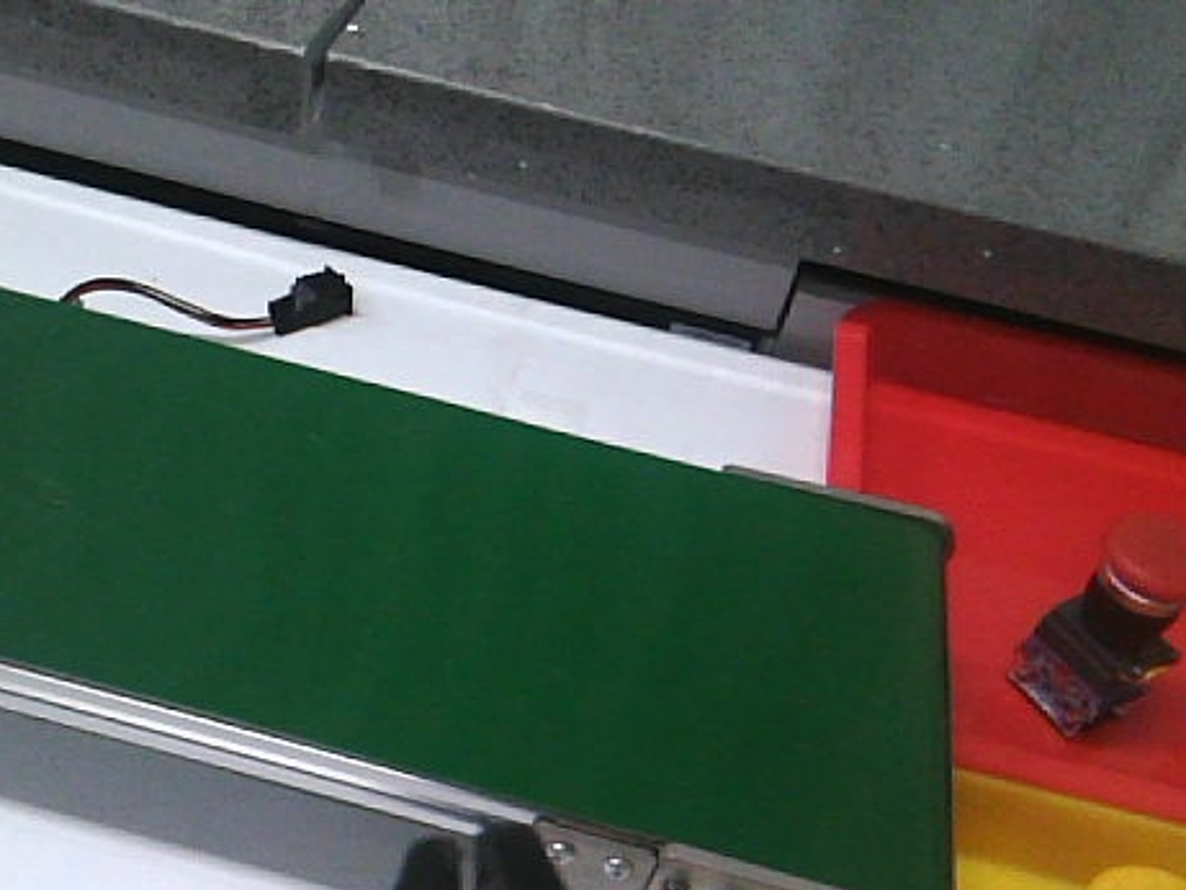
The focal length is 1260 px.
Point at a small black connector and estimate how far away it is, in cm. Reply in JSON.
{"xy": [320, 297], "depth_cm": 56.2}
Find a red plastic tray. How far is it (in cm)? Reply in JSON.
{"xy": [1032, 435], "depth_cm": 57.0}
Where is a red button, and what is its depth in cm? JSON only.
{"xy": [1158, 554], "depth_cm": 41.1}
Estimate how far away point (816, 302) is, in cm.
57.6
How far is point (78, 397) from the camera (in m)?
0.41
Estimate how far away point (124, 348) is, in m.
0.43
